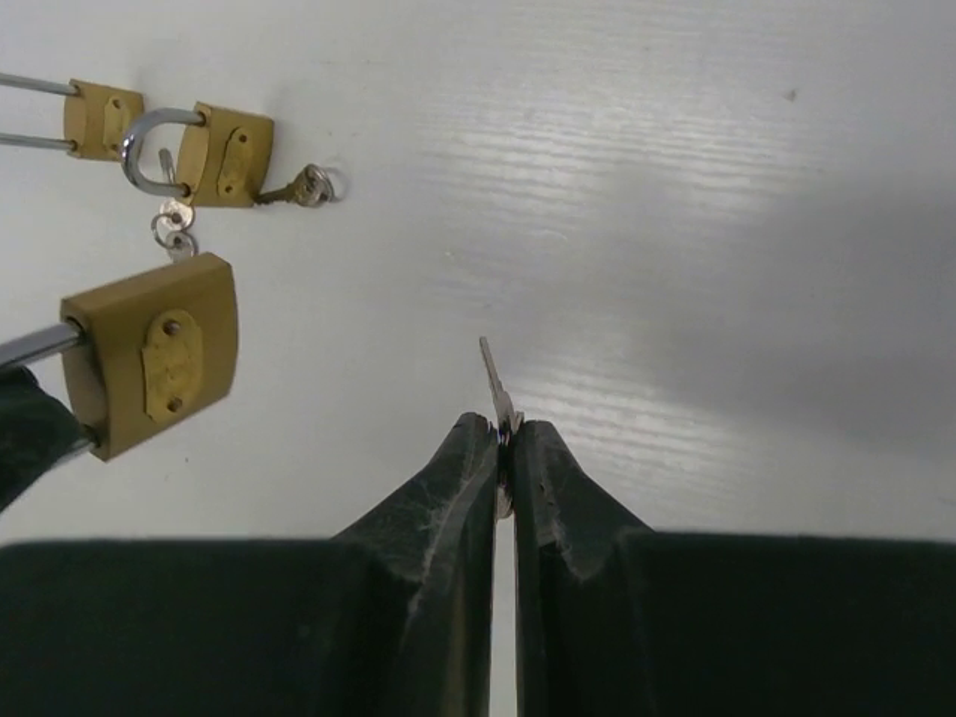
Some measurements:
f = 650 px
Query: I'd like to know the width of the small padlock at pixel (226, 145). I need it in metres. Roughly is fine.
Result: About 0.03 m across.
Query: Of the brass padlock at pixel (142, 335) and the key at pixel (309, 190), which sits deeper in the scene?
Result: Farther: the key
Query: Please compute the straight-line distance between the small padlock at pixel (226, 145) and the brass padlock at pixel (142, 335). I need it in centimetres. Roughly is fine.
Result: Estimated: 14 cm.
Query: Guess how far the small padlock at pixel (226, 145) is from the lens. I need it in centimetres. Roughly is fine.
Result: Somewhere near 23 cm.
